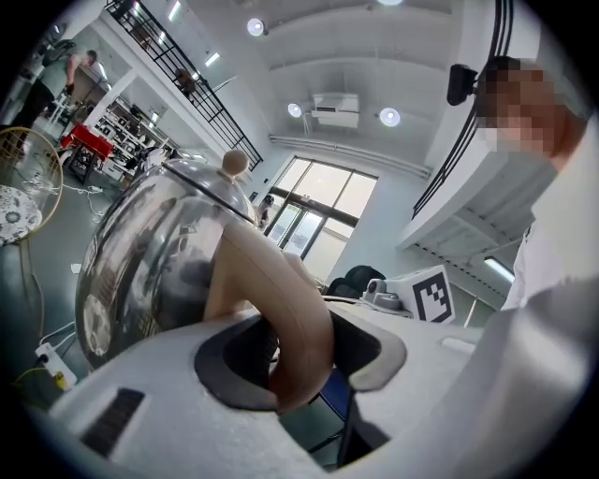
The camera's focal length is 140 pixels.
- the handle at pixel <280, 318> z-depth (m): 0.07
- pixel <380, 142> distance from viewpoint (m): 3.99
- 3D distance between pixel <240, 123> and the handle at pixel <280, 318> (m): 6.06
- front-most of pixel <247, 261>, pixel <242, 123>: pixel <247, 261>
